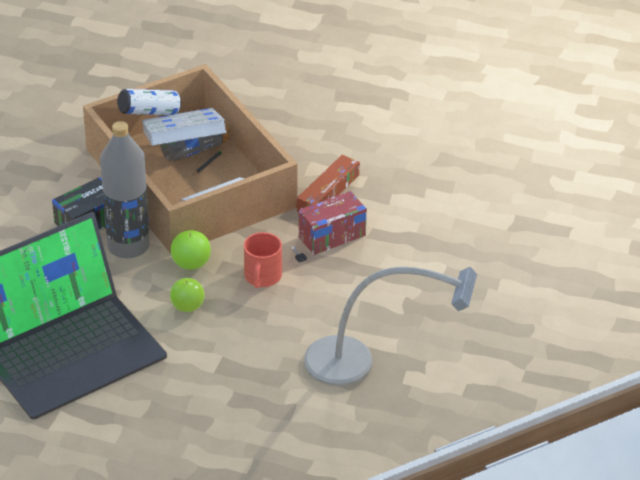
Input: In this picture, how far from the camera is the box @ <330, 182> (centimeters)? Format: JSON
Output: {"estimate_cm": 416}
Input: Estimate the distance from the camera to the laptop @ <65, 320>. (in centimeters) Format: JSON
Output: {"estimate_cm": 388}
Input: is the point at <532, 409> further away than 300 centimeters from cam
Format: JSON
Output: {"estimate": true}
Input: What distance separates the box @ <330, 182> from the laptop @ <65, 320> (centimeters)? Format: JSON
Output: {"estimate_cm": 66}
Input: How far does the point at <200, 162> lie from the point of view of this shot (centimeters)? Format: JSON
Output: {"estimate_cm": 426}
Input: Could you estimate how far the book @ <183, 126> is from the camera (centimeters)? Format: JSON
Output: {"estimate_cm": 405}
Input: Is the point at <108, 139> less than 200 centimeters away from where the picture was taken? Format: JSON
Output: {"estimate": false}
